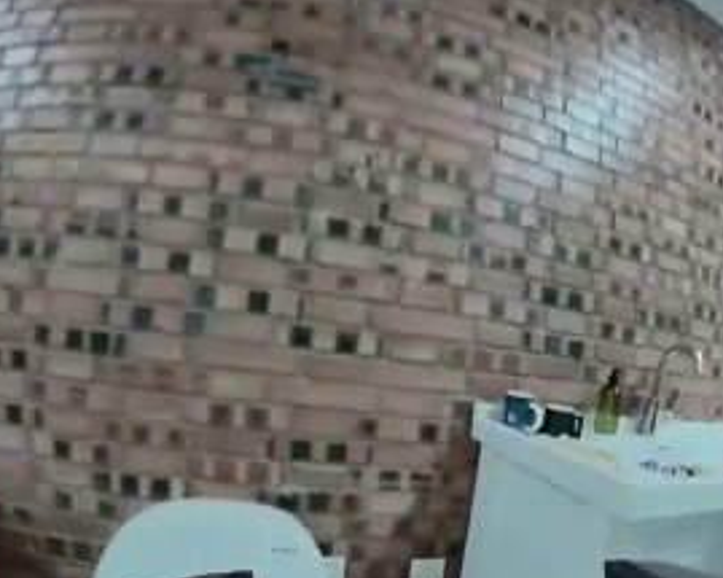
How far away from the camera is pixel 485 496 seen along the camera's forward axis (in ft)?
2.65

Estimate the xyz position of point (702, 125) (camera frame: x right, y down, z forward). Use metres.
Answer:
(1.162, -0.650, 1.129)

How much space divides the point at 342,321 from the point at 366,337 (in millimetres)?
64

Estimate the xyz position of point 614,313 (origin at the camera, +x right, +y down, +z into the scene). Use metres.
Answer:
(0.689, 0.045, 0.984)

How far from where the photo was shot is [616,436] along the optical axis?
84.3 cm

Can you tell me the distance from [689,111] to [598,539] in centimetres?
146.2

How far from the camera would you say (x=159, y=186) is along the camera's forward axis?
0.89 m

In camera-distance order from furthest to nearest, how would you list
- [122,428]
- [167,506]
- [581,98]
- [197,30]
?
1. [581,98]
2. [197,30]
3. [122,428]
4. [167,506]

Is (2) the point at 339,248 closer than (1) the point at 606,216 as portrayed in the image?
Yes

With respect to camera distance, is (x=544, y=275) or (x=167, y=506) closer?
(x=167, y=506)

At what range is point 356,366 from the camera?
0.89m

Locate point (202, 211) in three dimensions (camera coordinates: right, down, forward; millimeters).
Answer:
(-343, -173, 893)

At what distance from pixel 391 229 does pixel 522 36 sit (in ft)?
2.37

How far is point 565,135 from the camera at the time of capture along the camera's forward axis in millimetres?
1031

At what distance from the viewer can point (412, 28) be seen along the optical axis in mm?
1014

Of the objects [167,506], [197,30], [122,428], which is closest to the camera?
[167,506]

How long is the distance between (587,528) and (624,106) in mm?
1219

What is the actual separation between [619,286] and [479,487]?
0.68 metres

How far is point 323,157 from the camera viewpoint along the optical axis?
93.9 centimetres

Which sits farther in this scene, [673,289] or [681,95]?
[681,95]

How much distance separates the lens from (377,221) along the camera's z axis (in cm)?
93.4

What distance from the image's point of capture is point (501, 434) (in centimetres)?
75.3

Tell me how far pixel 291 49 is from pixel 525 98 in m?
0.61
